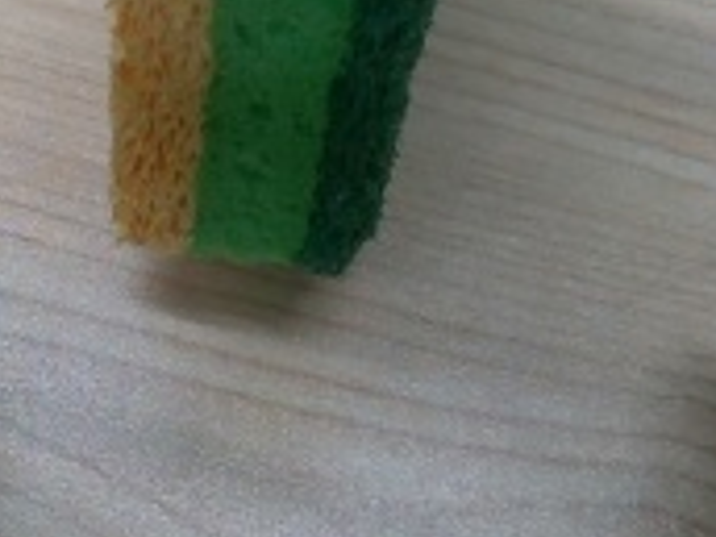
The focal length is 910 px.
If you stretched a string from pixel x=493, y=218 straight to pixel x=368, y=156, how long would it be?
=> 0.035 meters
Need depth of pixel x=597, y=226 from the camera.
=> 0.113 meters
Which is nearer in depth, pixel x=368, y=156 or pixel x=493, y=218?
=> pixel x=368, y=156
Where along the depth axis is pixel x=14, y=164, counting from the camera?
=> 0.109 meters
